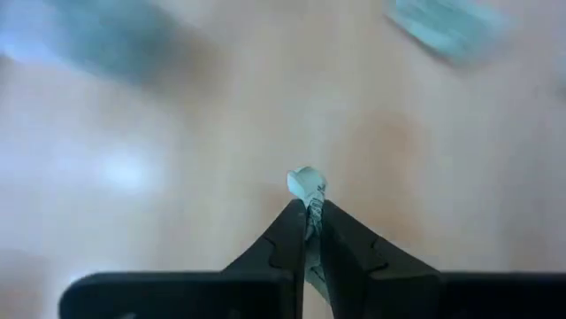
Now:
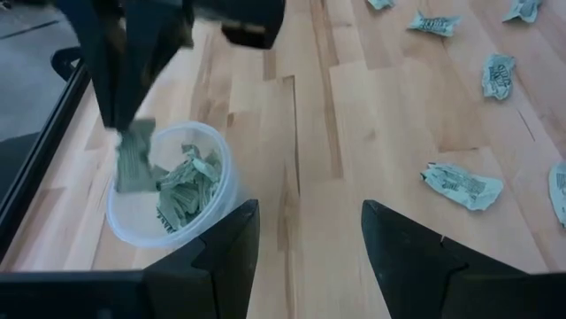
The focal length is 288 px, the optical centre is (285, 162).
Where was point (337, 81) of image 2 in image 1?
out of view
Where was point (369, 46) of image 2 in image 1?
out of view
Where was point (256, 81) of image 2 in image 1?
out of view
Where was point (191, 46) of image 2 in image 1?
moved
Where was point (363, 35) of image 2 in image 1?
out of view
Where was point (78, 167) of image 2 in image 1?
out of view
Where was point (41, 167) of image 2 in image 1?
out of view
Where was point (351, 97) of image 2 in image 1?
out of view
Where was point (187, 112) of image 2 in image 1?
out of view
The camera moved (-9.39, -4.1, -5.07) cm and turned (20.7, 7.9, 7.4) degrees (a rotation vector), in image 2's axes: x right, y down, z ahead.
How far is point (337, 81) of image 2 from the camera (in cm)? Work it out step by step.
In image 1: out of view, so can't triangulate
Depth ≈ 33.5 cm
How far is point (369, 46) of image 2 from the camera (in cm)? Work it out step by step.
In image 1: out of view, so can't triangulate
Depth ≈ 35.1 cm
